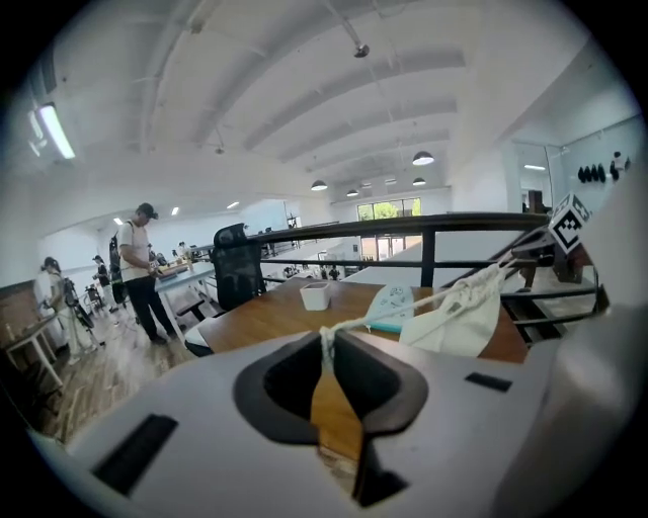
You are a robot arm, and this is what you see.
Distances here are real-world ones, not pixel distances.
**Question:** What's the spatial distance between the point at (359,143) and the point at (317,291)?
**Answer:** Around 208.5 in.

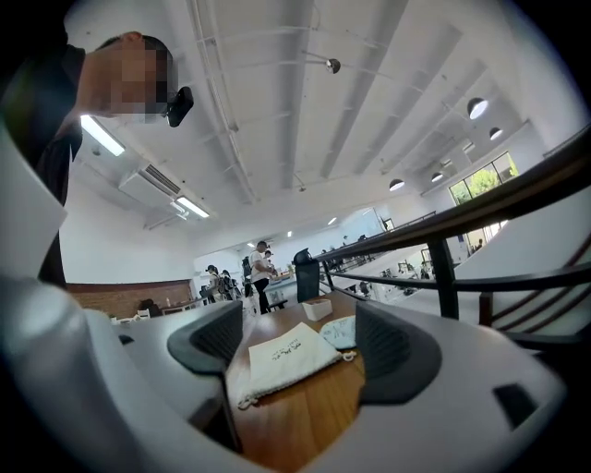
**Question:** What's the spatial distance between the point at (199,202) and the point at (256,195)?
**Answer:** Around 69.1 in.

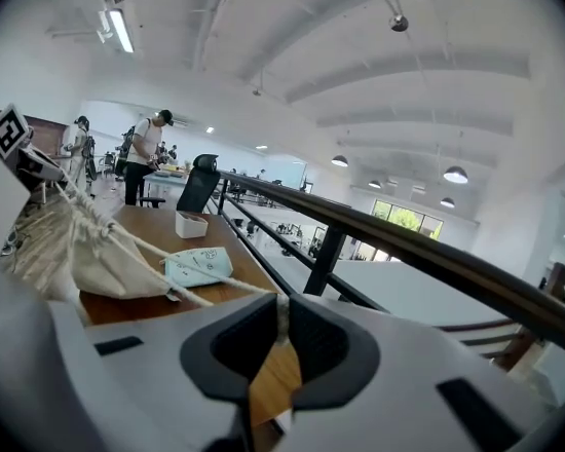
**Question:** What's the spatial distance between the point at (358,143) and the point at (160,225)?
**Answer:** Around 234.9 in.

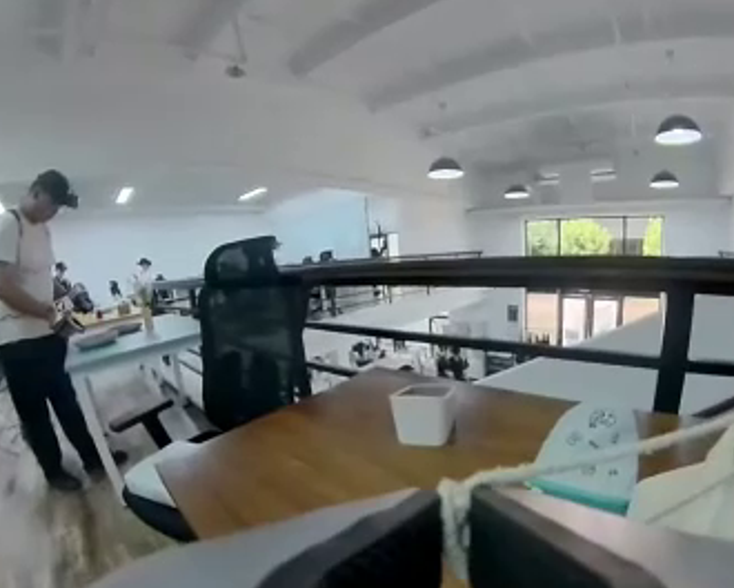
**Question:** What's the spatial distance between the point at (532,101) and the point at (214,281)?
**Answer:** Around 208.6 in.

